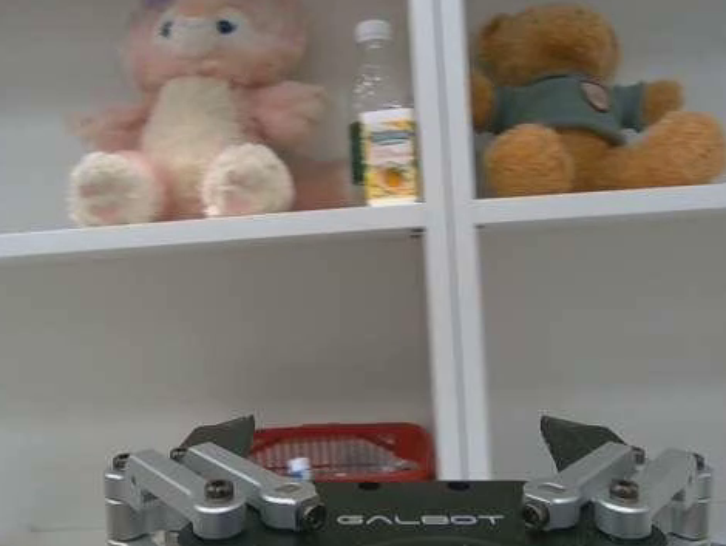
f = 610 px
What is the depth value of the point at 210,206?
About 50.3 cm
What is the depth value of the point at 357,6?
About 69.6 cm
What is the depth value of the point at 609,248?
About 68.5 cm
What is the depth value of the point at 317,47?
About 69.9 cm
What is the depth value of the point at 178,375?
About 72.3 cm
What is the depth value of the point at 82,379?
About 73.1 cm
